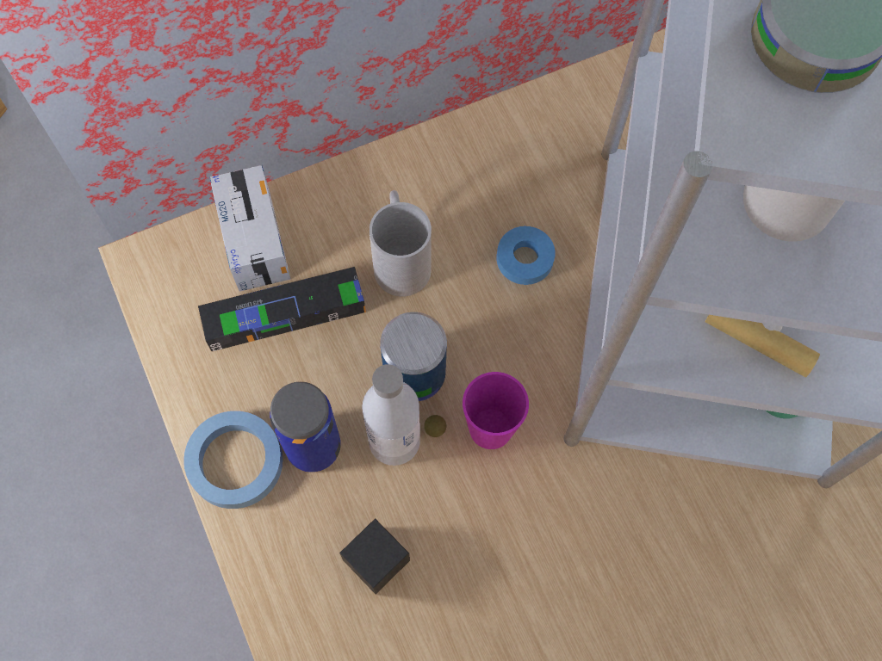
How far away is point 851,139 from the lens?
697 mm

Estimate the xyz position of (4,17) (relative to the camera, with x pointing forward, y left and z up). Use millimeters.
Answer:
(1241, 488, 350)

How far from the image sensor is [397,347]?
1223 mm

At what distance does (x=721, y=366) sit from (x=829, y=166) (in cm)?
42.7

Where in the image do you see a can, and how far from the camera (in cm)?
[416, 351], 122.1 cm

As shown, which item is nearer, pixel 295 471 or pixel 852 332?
pixel 852 332

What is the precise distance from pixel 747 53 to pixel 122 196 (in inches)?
45.56

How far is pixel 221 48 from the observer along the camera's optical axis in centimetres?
145.1

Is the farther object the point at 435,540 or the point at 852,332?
the point at 435,540

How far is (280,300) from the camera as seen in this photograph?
131.7 cm

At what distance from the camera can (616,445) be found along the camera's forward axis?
1.29 m

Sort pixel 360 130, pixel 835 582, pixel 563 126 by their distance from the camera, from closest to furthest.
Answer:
pixel 835 582 < pixel 563 126 < pixel 360 130

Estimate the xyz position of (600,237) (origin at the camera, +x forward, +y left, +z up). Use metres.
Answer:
(1.375, -0.198, 0.115)

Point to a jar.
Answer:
(305, 426)

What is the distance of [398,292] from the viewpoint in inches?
53.19

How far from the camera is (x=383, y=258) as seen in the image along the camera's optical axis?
4.169 ft

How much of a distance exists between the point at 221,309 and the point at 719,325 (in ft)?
1.90

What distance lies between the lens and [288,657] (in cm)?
121.1

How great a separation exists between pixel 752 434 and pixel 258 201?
2.110ft
